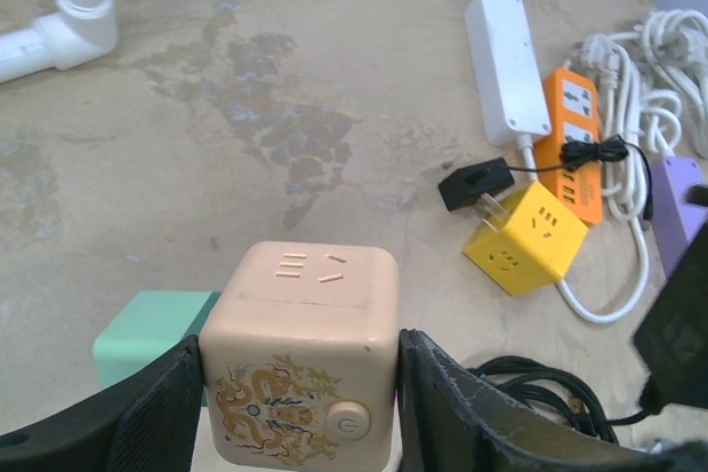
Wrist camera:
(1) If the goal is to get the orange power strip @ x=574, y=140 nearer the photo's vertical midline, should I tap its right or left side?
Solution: Right
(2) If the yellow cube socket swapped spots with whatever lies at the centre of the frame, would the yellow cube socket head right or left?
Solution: Left
